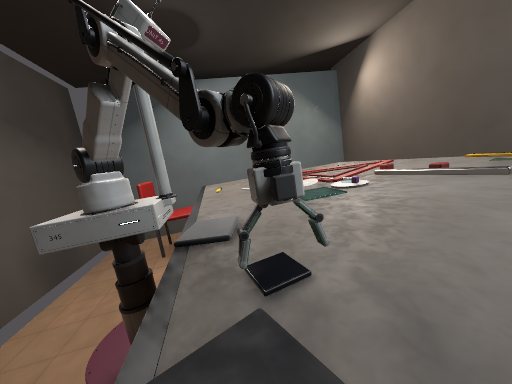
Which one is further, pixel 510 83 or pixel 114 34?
pixel 510 83

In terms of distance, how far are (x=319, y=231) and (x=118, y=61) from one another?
565mm

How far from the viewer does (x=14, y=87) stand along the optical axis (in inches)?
80.05

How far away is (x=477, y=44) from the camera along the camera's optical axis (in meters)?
1.761

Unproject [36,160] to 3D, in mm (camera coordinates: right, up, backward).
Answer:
(-2401, 345, -2126)

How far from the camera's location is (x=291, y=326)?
235 mm

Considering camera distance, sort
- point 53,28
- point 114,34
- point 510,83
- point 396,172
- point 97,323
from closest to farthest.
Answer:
point 114,34 < point 396,172 < point 97,323 < point 510,83 < point 53,28

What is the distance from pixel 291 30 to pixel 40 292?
12.824 ft

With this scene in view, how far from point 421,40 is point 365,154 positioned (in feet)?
4.975

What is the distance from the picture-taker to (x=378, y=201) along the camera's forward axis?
0.668m

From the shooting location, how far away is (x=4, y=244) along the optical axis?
166.1cm

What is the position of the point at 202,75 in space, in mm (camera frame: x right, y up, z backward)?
(-865, 1884, -3142)

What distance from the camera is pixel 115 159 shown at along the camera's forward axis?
0.736m

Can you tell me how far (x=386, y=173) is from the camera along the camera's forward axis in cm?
113.9

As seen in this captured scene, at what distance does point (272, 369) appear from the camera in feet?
0.580

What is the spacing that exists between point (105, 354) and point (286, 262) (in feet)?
3.356

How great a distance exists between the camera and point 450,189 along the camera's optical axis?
67.3 cm

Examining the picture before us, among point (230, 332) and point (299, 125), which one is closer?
point (230, 332)

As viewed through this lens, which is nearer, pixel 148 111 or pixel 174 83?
pixel 174 83

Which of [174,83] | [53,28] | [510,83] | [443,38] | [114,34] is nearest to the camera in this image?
[174,83]

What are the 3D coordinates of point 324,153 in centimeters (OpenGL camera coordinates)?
(129.7, 72.9, -367.9)

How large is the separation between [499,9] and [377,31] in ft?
4.258

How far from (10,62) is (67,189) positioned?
1.413 m
